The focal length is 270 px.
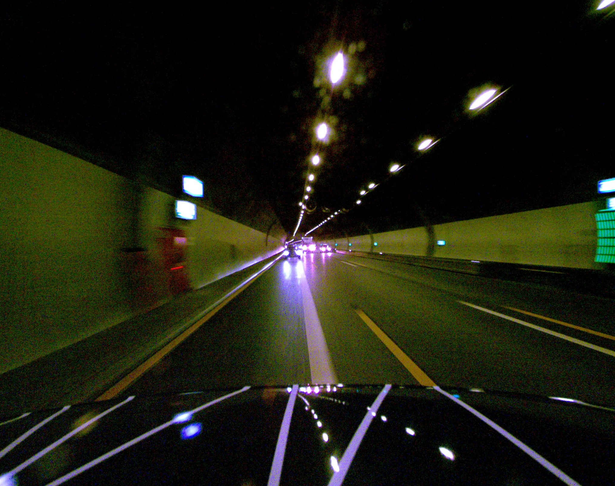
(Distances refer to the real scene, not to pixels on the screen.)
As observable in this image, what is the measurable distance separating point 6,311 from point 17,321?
191 millimetres

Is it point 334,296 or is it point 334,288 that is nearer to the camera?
point 334,296

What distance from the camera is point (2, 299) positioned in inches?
131

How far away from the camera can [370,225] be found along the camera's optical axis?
43.3 meters

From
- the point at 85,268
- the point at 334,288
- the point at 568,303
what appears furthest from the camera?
the point at 334,288

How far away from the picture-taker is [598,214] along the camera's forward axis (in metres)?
12.1

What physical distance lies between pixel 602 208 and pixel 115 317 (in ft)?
57.5

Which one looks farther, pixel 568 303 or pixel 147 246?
pixel 568 303

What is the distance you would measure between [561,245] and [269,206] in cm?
1912

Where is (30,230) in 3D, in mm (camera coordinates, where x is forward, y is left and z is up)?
(3763, 3995, 171)

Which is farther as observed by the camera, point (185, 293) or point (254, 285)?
point (254, 285)

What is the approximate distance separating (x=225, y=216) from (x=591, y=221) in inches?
653

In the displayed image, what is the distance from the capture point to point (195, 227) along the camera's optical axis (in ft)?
33.1

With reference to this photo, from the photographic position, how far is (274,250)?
47878 millimetres

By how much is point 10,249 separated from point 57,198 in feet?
3.43

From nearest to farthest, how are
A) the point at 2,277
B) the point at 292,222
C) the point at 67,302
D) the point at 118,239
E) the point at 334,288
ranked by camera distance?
the point at 2,277 → the point at 67,302 → the point at 118,239 → the point at 334,288 → the point at 292,222

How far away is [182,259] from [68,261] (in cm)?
457

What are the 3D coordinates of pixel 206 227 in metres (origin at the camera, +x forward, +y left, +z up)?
(11.28, 4.26, 0.62)

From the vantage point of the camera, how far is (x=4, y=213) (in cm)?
339

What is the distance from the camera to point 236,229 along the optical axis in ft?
55.4

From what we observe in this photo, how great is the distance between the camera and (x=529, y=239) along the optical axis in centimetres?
1585

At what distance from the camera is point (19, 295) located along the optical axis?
3.54 meters

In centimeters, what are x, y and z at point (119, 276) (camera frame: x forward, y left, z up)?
(558, 397, -69)
